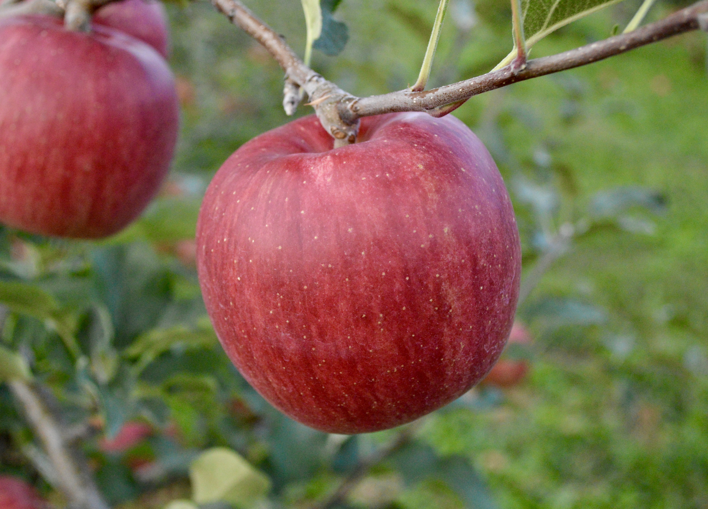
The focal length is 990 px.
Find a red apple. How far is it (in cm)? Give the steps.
Pixel: (361, 269)
Edge pixels: (205, 294), (517, 241)
Apparent span = sqrt((517 - 205)^2 + (294 - 241)^2) = 316 px
True span ≈ 8.2 cm
Distance = focal length * true span / apparent span = 990 * 8.2 / 316 = 25.7 cm
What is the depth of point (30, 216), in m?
0.330
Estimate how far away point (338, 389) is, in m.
0.261
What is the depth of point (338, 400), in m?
0.263
